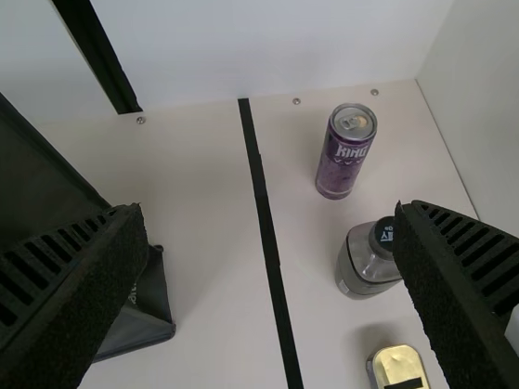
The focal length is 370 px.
### To reach the bottle @ (366, 273) from the image centre, should the gripper move towards or away from the image's left edge?
1. towards 2. away from
2

### If the camera pans steadily, which direction, right or left, keeps the bottle @ (366, 273) in view the longest?
1. right 2. left
1

